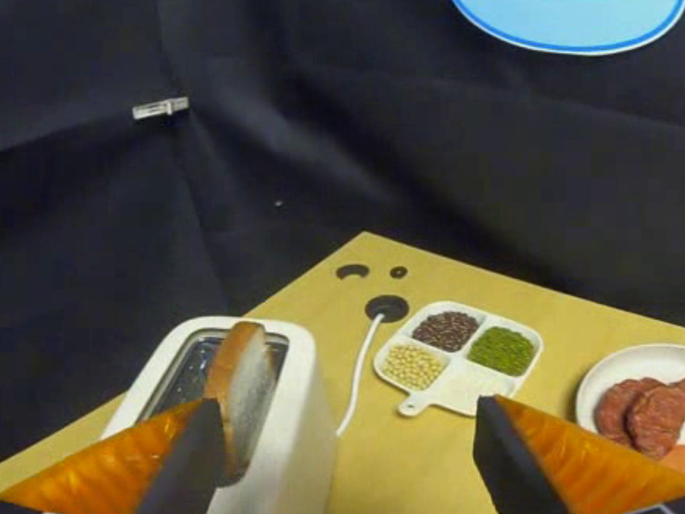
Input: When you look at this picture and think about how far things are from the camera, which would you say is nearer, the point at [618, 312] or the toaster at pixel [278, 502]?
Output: The toaster at pixel [278, 502] is in front.
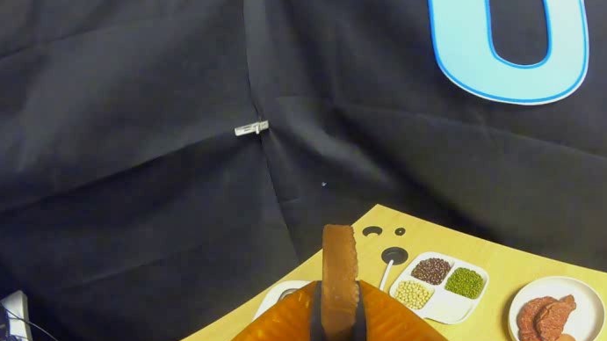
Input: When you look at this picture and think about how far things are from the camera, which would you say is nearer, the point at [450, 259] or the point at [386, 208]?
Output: The point at [450, 259] is in front.
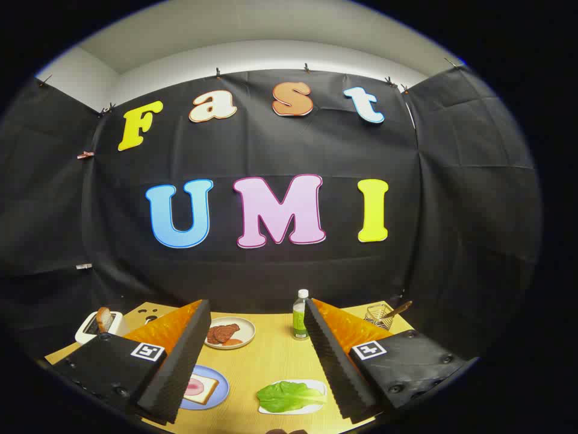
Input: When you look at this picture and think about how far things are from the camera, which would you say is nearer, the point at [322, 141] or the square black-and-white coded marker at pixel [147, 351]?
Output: The square black-and-white coded marker at pixel [147, 351] is in front.
